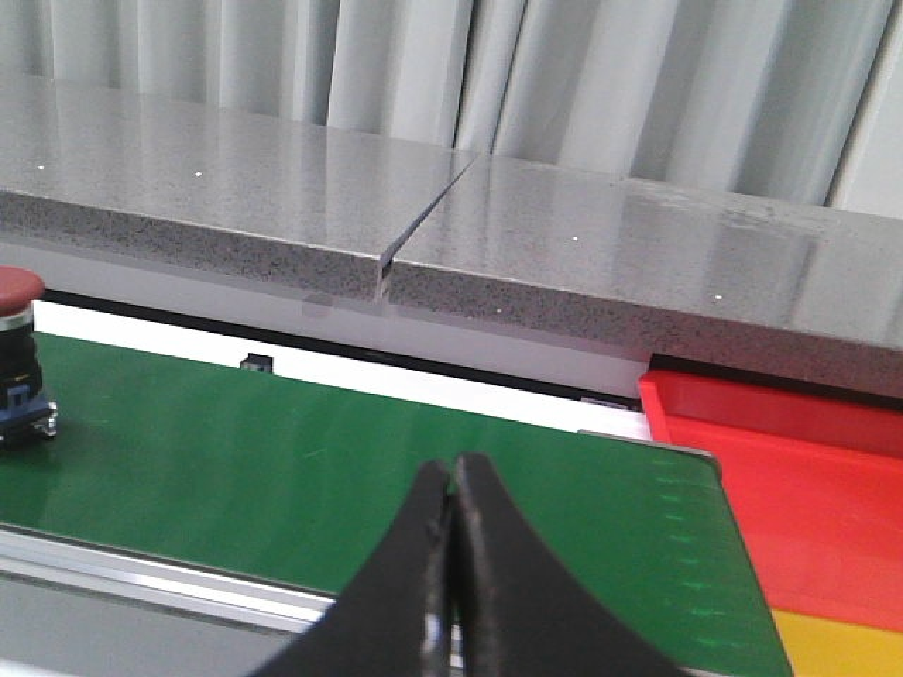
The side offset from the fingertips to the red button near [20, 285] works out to 173 mm to the left.
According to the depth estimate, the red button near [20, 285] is 277 mm from the camera.
